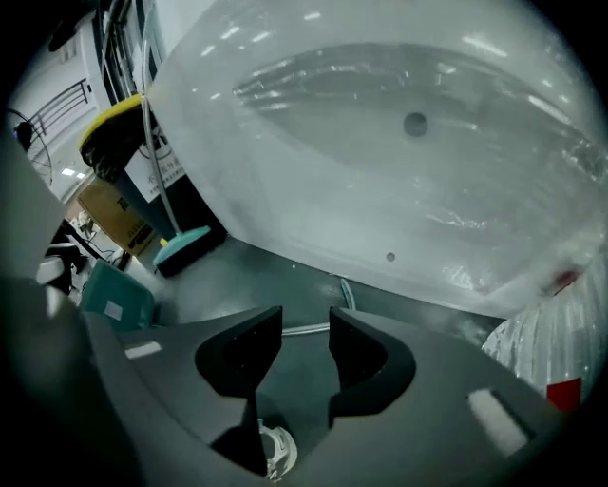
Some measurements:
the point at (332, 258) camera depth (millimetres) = 292
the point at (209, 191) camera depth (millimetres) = 317
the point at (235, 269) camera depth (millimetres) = 404
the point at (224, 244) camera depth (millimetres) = 468
